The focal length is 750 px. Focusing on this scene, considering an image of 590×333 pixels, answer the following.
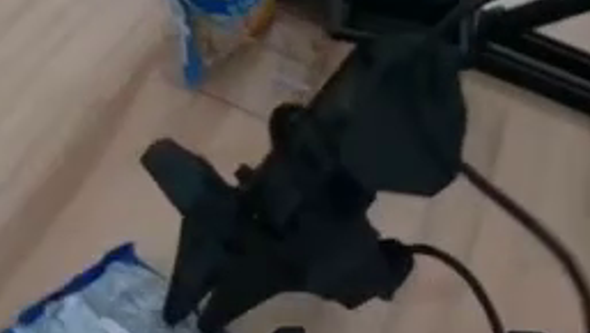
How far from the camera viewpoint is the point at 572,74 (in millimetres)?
765

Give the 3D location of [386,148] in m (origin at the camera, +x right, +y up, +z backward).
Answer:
(0.045, 0.008, -0.360)

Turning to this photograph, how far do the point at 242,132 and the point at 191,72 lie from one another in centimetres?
7.2

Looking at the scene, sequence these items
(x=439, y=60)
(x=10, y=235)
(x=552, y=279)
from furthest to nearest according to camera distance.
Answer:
1. (x=552, y=279)
2. (x=10, y=235)
3. (x=439, y=60)

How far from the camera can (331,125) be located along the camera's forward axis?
0.387m

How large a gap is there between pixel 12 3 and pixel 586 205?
54.6cm

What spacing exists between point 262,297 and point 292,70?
0.929 feet

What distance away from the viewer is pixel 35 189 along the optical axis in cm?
56.3

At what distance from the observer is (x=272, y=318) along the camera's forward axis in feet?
1.719

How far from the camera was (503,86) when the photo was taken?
74.8 cm

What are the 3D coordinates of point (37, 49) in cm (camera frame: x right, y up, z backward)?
(-21.7, 9.8, -65.9)

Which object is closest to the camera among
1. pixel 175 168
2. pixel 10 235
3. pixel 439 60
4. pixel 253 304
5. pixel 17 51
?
pixel 439 60

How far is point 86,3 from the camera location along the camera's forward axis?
0.711 meters

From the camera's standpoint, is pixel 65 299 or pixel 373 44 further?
pixel 65 299

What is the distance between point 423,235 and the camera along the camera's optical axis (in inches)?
23.62

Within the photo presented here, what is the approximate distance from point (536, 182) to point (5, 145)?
447mm

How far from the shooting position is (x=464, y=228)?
0.613 m

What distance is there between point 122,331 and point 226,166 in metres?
0.183

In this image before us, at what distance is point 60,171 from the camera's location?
0.578 meters

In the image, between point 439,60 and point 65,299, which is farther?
point 65,299

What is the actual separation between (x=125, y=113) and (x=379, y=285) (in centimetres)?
30.0

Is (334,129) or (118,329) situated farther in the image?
(118,329)

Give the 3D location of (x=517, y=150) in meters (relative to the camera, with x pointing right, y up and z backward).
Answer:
(0.209, 0.015, -0.689)
